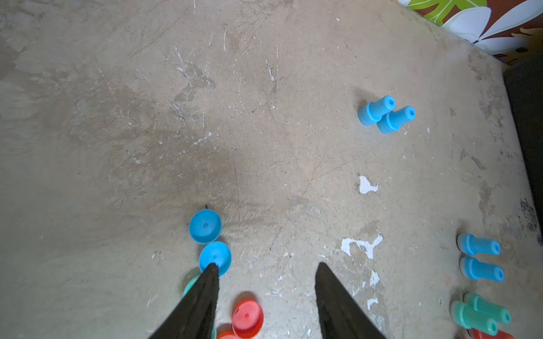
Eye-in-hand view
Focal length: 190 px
**Question:** How wide is the small round blue plastic cap @ [206, 223], for grasping purposes? Answer in cm.
**Answer:** 2.6

**Question:** Checking: how far is the small round blue plastic cap @ [206, 223] from my camera right now? Answer in cm.
**Answer:** 16.4

